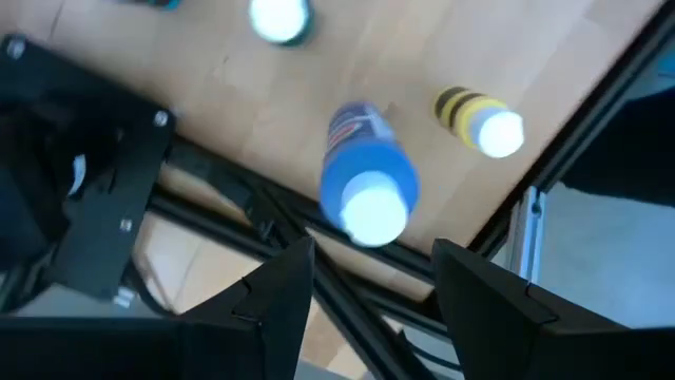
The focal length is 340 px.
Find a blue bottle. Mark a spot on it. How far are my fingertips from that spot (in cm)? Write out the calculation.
Where the fingertips would meet: at (372, 253), depth ≈ 11.0 cm
Blue bottle: at (369, 177), depth ≈ 15.6 cm
Ahead = object depth − fingertip depth = 15.6 − 11.0 = 4.6 cm
Right of the fingertips ≈ 0.3 cm
Down from the fingertips ≈ -2.6 cm
Total distance = √(ahead² + right² + down²) = √(4.6² + 0.3² + (-2.6)²) = 5.3 cm
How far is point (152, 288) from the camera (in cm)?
35.7
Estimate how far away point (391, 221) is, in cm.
14.7
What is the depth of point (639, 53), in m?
0.267
